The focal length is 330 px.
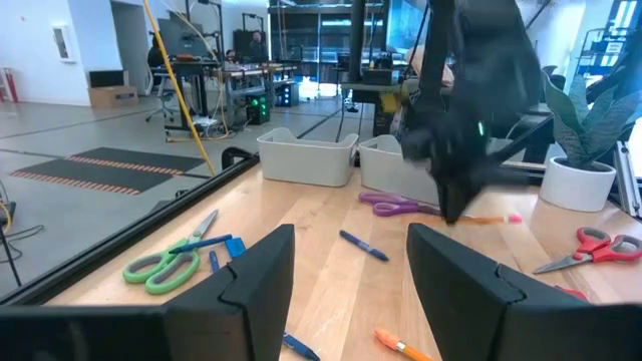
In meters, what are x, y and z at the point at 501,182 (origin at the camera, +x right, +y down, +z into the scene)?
(0.195, -0.002, 0.356)

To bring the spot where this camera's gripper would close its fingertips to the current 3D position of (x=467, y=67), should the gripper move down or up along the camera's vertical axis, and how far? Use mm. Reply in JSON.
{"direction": "up", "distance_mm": 137}

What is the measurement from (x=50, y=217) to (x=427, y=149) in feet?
8.965

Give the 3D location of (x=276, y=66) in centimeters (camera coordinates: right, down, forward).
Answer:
(-70.7, -174.5, 484.0)

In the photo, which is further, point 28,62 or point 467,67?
point 28,62

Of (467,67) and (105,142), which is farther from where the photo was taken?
(105,142)

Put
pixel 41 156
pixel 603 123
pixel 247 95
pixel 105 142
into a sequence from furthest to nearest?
pixel 247 95 > pixel 105 142 > pixel 41 156 > pixel 603 123

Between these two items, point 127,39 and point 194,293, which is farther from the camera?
point 127,39

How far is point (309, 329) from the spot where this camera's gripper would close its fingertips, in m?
0.229

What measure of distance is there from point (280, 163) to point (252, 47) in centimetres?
461.2

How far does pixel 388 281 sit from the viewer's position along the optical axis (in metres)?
0.374

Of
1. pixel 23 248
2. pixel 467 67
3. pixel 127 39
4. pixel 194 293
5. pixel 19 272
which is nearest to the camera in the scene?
pixel 194 293

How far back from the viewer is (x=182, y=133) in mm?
4438

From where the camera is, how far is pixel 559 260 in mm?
413

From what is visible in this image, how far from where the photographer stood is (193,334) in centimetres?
4.1

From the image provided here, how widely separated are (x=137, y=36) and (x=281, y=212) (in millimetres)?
6564

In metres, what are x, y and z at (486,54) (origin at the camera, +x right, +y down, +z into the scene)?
(0.161, -0.128, 0.321)

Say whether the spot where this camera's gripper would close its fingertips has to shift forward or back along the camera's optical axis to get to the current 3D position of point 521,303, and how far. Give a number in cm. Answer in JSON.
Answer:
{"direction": "back", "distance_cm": 5.2}

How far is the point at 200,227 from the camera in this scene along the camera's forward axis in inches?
18.34

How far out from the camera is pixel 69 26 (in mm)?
5030

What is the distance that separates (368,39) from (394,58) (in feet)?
0.408

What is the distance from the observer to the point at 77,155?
11.340 ft

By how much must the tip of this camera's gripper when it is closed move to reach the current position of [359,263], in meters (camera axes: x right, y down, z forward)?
(0.035, 0.080, 0.295)

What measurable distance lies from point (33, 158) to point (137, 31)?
10.869 feet

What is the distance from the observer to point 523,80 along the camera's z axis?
315 millimetres

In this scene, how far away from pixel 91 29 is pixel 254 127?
3244mm

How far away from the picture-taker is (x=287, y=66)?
4.899 m
